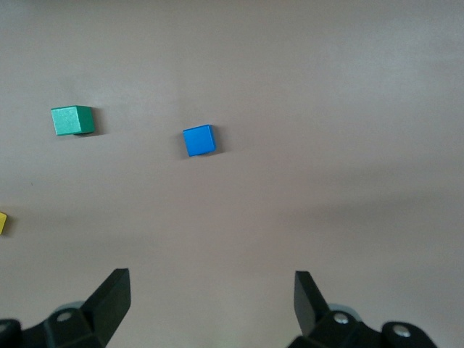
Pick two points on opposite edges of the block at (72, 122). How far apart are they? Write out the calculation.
Physical size ≈ 5.1 cm
Edges: (71, 105), (74, 134)
Size in pixels = sqrt((74 - 71)^2 + (134 - 105)^2) = 29 px
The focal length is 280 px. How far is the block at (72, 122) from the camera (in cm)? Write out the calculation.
Distance from the camera = focal length * physical size / size in pixels = 280 * 5.1 / 29 = 49.2 cm
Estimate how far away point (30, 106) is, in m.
0.556
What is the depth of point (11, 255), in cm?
61.4
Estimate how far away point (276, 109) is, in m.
0.547
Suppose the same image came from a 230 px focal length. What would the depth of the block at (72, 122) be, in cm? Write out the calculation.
Distance from the camera = focal length * physical size / size in pixels = 230 * 5.1 / 29 = 40.4 cm
